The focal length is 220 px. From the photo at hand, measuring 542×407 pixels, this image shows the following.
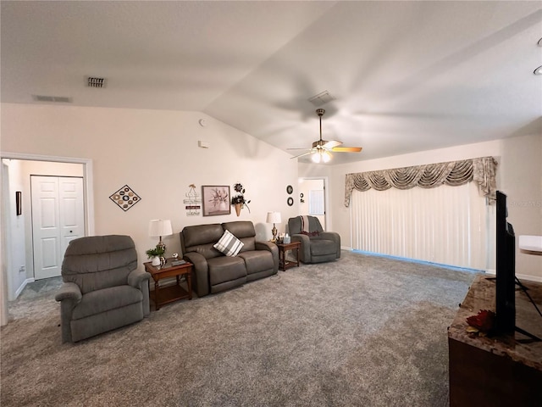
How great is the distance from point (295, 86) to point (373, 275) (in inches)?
132

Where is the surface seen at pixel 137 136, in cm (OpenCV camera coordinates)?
(-214, -107, 354)

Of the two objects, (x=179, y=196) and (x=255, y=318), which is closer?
(x=255, y=318)

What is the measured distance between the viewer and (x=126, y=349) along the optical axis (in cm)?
210

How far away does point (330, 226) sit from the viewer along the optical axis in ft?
21.1

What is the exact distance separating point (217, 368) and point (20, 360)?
1.80m

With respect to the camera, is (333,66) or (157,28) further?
(333,66)

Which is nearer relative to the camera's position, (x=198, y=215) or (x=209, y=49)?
(x=209, y=49)

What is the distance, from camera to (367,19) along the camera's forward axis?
1.86 meters

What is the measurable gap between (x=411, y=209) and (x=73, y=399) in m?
5.67

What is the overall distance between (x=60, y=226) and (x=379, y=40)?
5889 mm

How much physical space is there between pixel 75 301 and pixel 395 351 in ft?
10.1

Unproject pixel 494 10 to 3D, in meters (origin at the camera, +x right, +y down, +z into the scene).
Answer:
(1.70, -1.46, 1.67)

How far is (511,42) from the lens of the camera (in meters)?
1.92

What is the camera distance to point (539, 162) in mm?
3428

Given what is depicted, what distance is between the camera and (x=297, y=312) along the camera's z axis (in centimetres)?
273

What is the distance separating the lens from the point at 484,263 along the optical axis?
13.0ft

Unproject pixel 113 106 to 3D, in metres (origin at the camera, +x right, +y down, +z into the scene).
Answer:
(-2.37, -1.45, 3.31)

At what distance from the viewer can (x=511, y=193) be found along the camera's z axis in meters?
3.68

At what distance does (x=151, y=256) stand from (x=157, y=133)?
2.02 meters

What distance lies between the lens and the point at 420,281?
3602 mm

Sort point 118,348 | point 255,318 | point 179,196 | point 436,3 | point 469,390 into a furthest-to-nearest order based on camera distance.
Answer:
point 179,196
point 255,318
point 118,348
point 436,3
point 469,390

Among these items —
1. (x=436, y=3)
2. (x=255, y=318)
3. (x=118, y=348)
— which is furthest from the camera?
(x=255, y=318)
